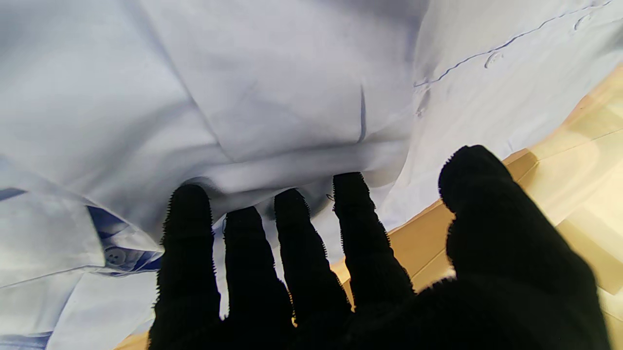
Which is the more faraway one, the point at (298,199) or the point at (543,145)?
point at (543,145)
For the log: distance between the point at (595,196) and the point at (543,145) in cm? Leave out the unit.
13.2
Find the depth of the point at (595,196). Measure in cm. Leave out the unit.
50.7
